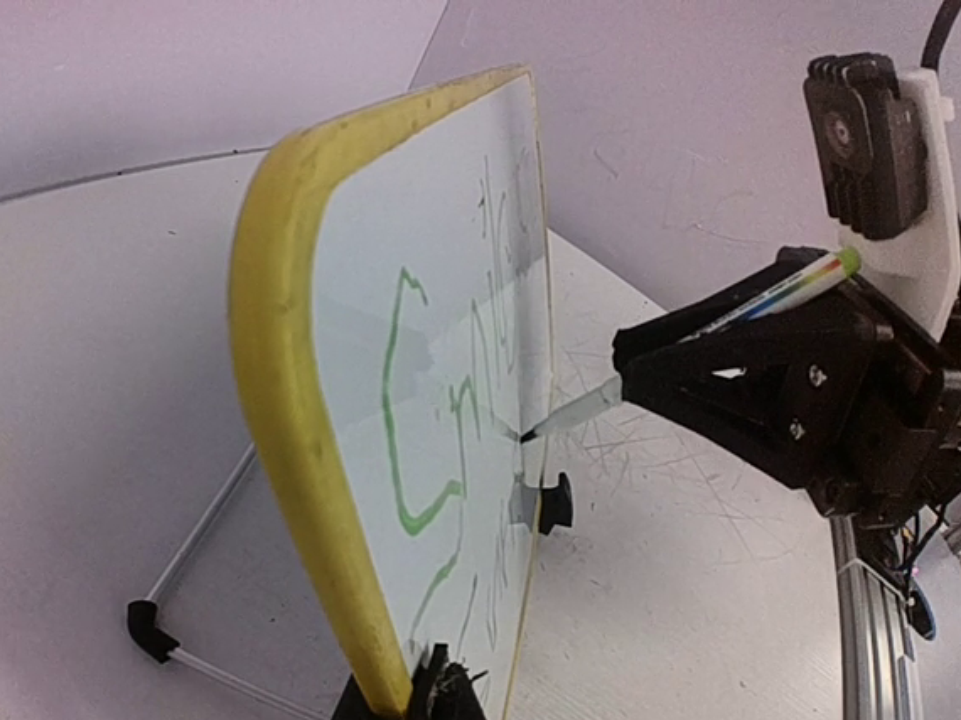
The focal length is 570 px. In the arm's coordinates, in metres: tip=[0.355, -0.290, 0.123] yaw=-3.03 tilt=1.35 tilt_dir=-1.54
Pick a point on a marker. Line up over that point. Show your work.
Marker: pixel (833, 268)
Where the gripper would land: (413, 685)
Error right in the picture ≈ 0.115 m
Error up in the picture ≈ 0.103 m
Picture right, in the arm's axes = (cos(yaw), sin(yaw)) = (cos(-3.03), sin(-3.03)) = (-0.994, -0.111)
Picture up, in the arm's axes = (-sin(yaw), cos(yaw)) = (0.111, -0.994)
Move = error right * picture right + error up * picture up = 0.115 * (-0.994, -0.111) + 0.103 * (0.111, -0.994) = (-0.103, -0.115) m
Goal = tip + move = (0.355, -0.290) + (-0.103, -0.115) = (0.252, -0.405) m
Length of the move = sqrt((-0.103)^2 + (-0.115)^2) = 0.154 m
Lined up to begin with (within 0.02 m)? 0.154 >= 0.02, so no
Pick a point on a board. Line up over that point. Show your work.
Board: pixel (390, 287)
Where the gripper would land: (413, 685)
Error right in the picture ≈ -0.025 m
Error up in the picture ≈ 0.028 m
Picture right, in the arm's axes = (cos(yaw), sin(yaw)) = (cos(-3.03), sin(-3.03)) = (-0.994, -0.111)
Picture up, in the arm's axes = (-sin(yaw), cos(yaw)) = (0.111, -0.994)
Move = error right * picture right + error up * picture up = -0.025 * (-0.994, -0.111) + 0.028 * (0.111, -0.994) = (0.028, -0.025) m
Goal = tip + move = (0.355, -0.290) + (0.028, -0.025) = (0.383, -0.315) m
Length of the move = sqrt(0.028^2 + (-0.025)^2) = 0.038 m
Lined up to begin with (within 0.02 m)? 0.038 >= 0.02, so no
